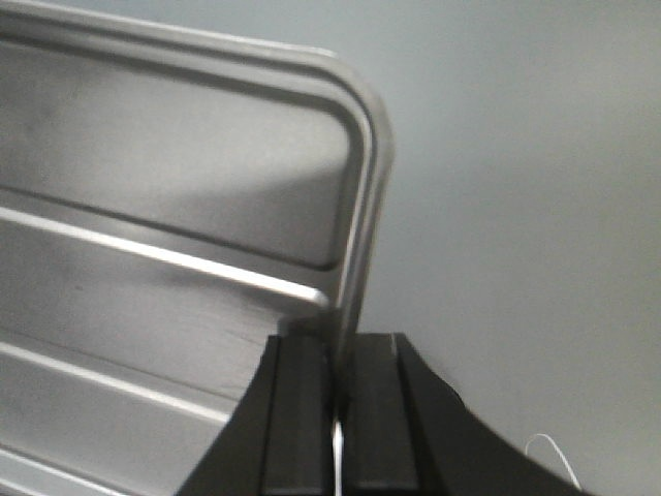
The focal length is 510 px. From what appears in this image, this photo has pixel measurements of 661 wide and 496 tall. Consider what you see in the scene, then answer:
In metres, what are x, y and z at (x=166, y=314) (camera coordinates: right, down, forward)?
(-0.049, 0.025, 0.151)

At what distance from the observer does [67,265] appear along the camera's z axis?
14.8 cm

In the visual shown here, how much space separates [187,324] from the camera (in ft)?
0.492

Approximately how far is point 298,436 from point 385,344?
32 millimetres

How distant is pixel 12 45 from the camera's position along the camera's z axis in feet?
0.448

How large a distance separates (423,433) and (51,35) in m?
0.128

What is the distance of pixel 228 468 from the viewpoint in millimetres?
71

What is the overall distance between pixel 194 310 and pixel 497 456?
0.100m

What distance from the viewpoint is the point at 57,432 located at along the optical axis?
0.560 feet

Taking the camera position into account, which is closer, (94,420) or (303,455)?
(303,455)

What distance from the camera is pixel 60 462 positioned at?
17.4 cm

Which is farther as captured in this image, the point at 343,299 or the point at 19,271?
the point at 19,271

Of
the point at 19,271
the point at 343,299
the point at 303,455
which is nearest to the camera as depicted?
the point at 303,455

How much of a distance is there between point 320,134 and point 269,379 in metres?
0.060

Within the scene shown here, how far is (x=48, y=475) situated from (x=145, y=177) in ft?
0.378

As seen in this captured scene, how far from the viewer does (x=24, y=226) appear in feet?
0.484

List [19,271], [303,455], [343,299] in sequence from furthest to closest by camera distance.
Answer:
[19,271], [343,299], [303,455]

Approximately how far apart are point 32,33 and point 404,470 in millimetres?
135

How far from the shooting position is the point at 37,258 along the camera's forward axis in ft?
0.490

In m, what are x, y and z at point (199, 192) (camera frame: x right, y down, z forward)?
(-0.035, -0.010, 0.136)

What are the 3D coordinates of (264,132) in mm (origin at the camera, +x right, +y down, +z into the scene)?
(-17, -25, 128)

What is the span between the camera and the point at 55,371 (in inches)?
6.38

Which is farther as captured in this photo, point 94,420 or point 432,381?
point 94,420
